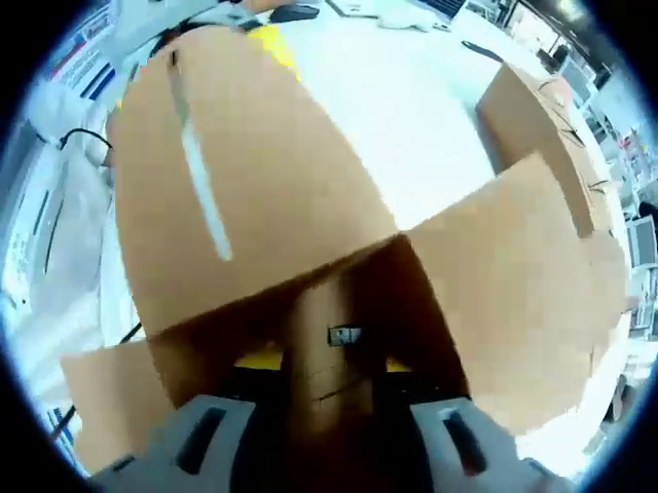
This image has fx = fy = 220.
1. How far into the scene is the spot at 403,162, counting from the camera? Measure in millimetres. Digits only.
154
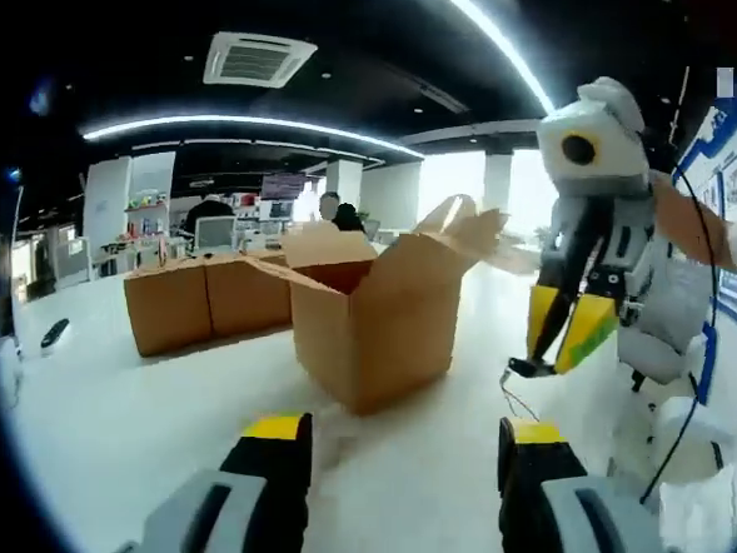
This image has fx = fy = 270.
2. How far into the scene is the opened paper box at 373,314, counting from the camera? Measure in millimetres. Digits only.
137
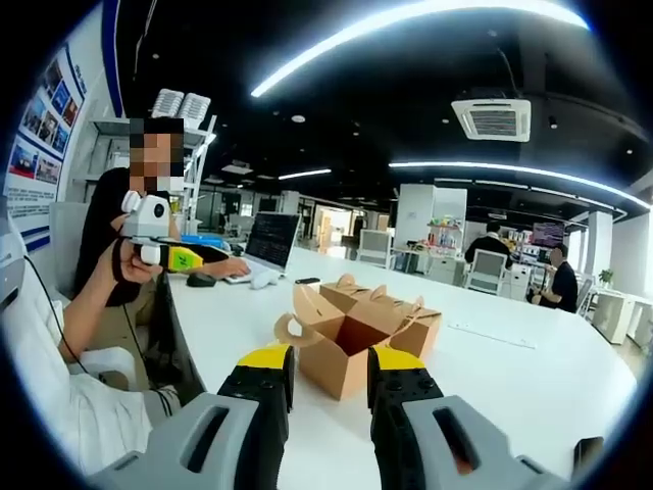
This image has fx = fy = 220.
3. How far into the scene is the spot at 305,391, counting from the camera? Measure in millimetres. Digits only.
255
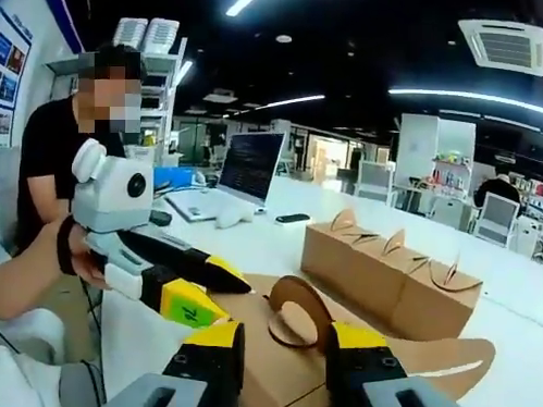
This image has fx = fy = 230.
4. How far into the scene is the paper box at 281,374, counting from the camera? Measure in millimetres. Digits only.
102
